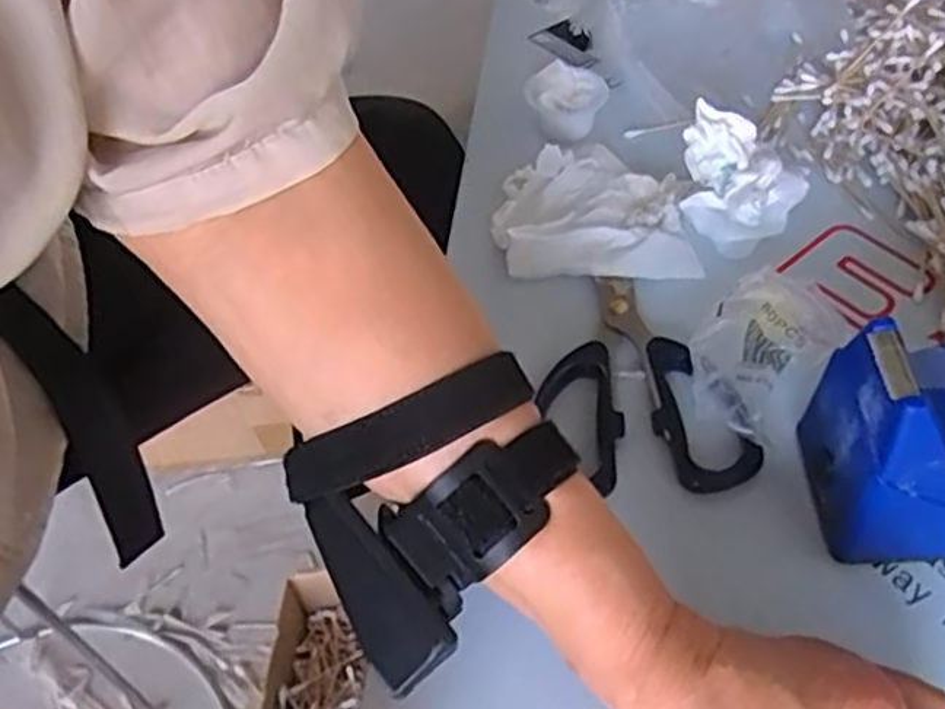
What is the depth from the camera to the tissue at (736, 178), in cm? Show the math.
Edges: (682, 133), (782, 231)
True span parallel to the image plane ≈ 8.3 cm
Span in pixels = √((782 - 682)² + (231 - 133)²) = 140 px
Focal length ≈ 850 px
Distance = focal length · true span / span in pixels = 850 · 8.3 / 140 = 50.4 cm
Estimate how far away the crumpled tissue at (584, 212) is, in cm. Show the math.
Edges: (491, 232), (687, 234)
True span parallel to the image plane ≈ 11.6 cm
Span in pixels = √((687 - 491)² + (234 - 232)²) = 196 px
Distance = focal length · true span / span in pixels = 850 · 11.6 / 196 = 50.3 cm
